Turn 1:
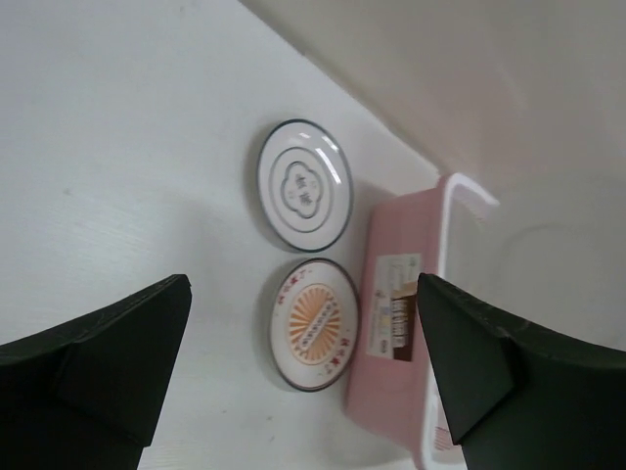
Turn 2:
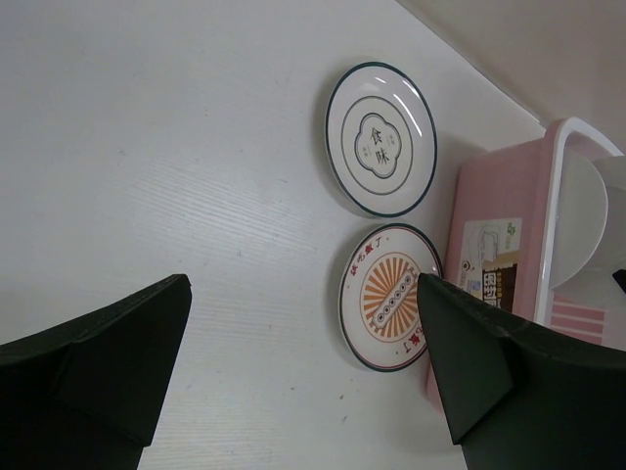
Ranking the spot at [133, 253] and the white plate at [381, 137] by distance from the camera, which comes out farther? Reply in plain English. It's the white plate at [381, 137].
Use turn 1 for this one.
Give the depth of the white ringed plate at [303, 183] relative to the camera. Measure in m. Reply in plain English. Somewhere near 0.53m.
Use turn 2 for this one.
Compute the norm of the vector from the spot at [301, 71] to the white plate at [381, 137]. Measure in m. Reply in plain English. Looks like 0.12m.
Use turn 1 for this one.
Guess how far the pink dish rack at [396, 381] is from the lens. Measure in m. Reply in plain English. I'd estimate 0.51m.
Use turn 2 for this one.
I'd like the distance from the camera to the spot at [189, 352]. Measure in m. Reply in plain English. 0.34m, roughly.
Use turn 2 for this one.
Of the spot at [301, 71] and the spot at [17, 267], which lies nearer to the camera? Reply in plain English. The spot at [17, 267], it seems.
